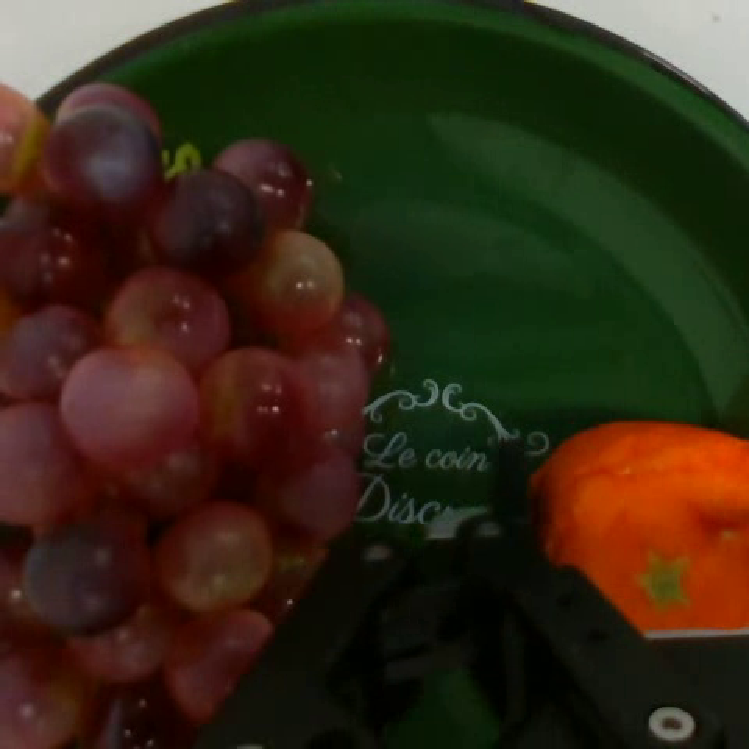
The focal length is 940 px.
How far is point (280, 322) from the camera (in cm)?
18.3
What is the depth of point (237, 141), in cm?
21.4
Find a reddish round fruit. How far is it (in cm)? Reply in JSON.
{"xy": [130, 398], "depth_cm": 15.1}
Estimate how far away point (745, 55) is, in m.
0.22
